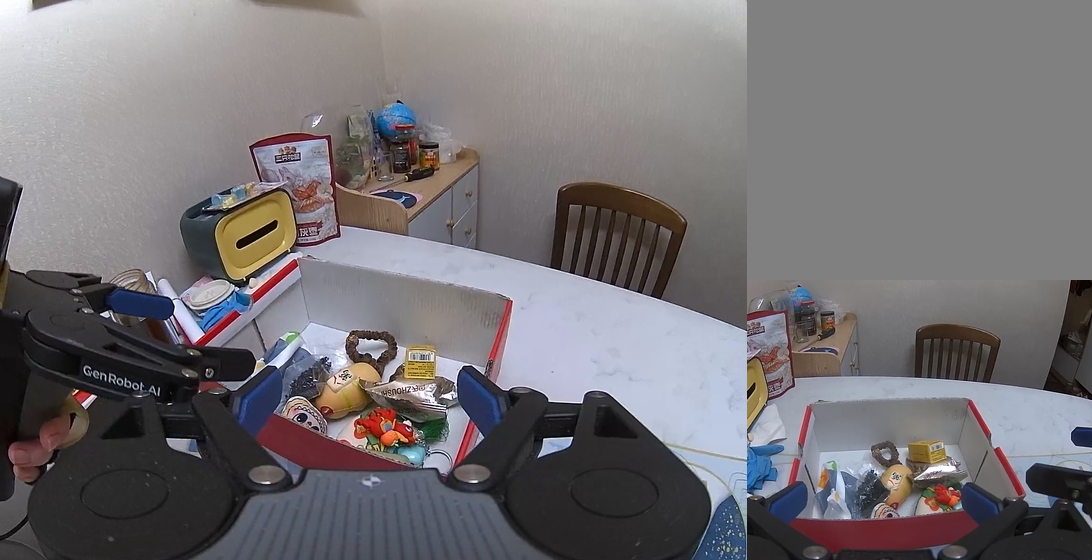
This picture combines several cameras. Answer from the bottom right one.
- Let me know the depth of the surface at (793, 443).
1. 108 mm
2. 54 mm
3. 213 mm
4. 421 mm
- 4. 421 mm
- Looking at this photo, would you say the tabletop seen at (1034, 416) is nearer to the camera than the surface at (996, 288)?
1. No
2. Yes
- 2. Yes
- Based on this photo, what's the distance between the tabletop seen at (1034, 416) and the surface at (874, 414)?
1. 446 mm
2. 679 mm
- 1. 446 mm
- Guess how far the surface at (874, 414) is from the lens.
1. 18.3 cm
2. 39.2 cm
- 2. 39.2 cm
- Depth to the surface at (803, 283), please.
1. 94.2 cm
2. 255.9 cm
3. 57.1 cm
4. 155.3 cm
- 1. 94.2 cm
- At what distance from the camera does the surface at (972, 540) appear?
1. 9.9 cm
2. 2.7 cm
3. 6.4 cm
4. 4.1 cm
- 3. 6.4 cm
